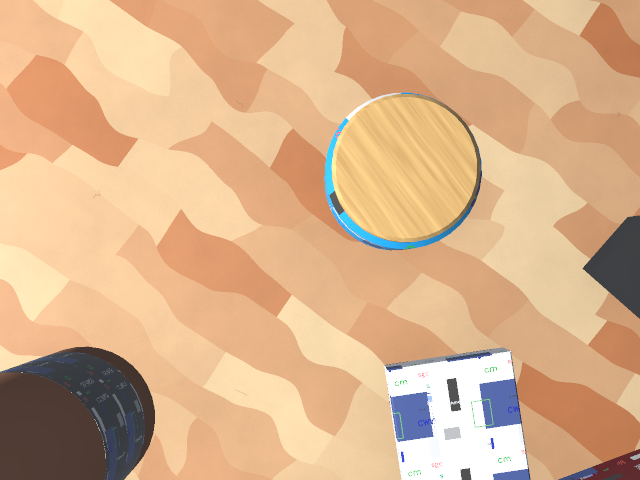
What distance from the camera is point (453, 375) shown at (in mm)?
648

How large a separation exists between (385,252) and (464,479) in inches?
5.70

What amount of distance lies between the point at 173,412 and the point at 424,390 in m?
0.157

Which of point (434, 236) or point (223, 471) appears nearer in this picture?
point (434, 236)

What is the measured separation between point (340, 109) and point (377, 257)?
0.312 feet

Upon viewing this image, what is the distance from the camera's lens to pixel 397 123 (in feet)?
1.875

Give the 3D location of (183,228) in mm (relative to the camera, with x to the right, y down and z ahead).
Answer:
(-85, -7, 679)

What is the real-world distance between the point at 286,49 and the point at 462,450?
26.7cm

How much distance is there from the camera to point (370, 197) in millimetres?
571

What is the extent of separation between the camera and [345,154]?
571 millimetres

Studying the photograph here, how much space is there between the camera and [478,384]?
2.124ft

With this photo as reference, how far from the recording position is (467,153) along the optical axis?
22.49 inches

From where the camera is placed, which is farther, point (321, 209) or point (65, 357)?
point (321, 209)

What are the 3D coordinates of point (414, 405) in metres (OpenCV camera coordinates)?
(0.056, 0.098, 0.647)

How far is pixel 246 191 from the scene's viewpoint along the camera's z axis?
68.0 centimetres

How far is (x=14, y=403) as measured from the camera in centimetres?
45.0
